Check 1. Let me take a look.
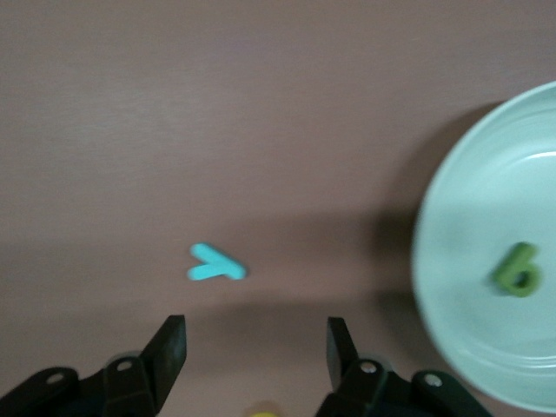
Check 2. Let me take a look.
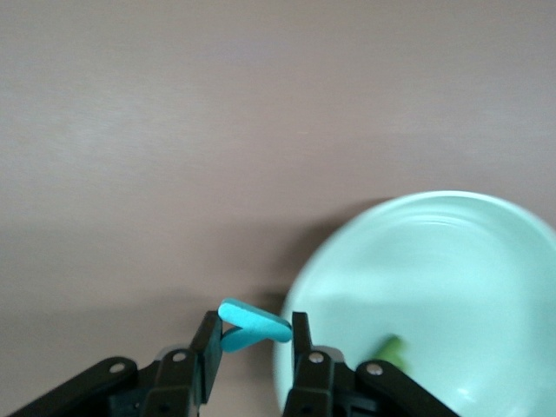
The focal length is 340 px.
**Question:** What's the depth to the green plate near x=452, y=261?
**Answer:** 21.7cm

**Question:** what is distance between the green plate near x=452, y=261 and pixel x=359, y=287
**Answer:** 6.3cm

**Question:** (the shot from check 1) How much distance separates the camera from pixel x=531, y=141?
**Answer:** 20.5cm

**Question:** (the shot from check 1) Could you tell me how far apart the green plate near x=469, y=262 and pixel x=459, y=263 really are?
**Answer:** 0.7cm

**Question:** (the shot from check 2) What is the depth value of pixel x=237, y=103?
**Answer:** 20.4cm

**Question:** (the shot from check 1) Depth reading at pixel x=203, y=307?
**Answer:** 22.0cm

